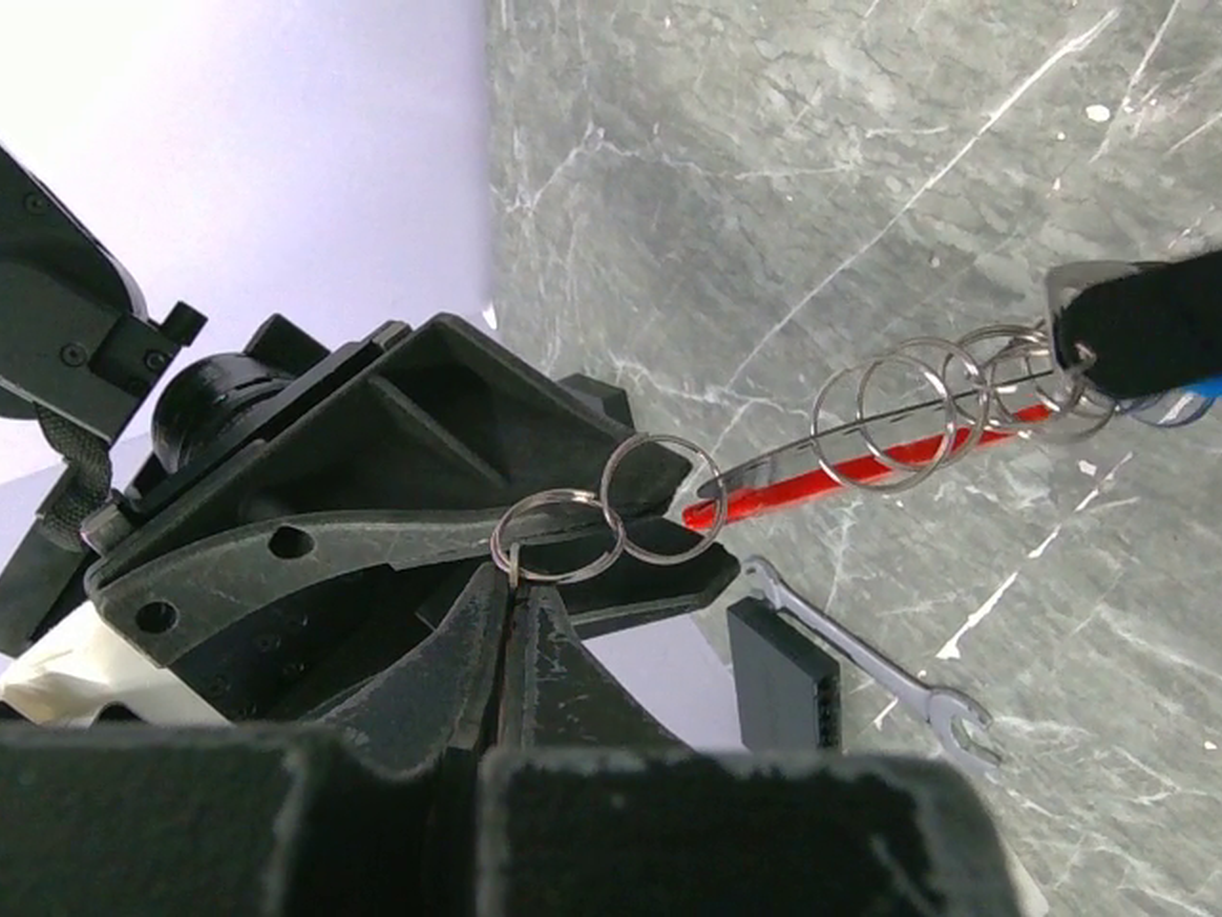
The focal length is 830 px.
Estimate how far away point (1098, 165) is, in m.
0.30
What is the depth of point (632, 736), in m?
0.03
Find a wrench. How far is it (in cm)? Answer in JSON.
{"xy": [949, 711], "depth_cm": 48.6}
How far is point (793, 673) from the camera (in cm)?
60.3
